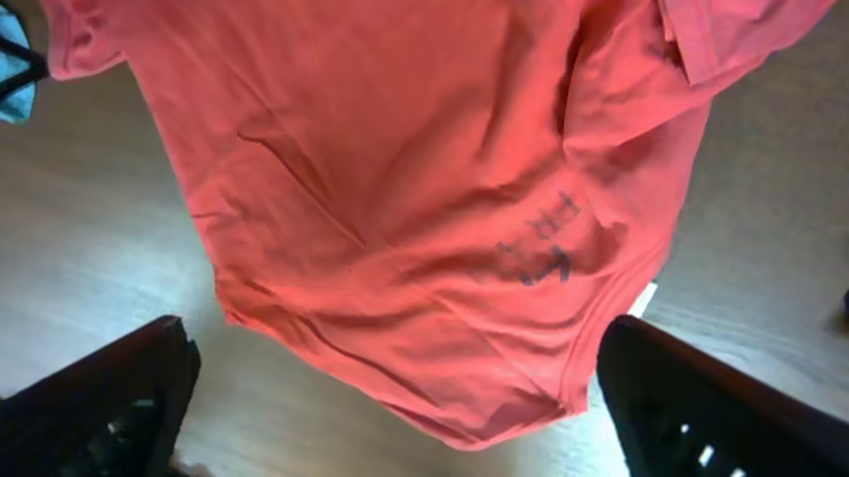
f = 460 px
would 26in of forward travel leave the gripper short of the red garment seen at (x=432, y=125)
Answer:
no
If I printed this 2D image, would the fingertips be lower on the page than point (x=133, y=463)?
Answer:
no
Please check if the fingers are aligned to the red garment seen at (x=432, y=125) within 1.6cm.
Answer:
no
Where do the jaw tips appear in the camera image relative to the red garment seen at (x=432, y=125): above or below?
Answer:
below
